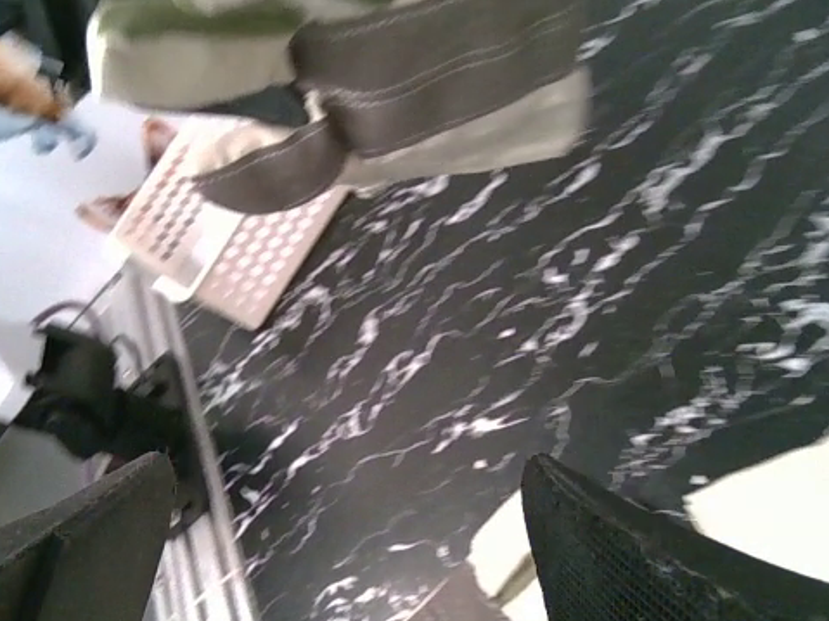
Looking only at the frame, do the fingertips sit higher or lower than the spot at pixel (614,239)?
lower
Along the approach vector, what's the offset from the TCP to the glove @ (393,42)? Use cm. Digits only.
17.3
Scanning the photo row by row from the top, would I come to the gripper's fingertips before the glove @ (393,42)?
no
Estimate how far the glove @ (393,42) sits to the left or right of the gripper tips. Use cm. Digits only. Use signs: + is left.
-1.5
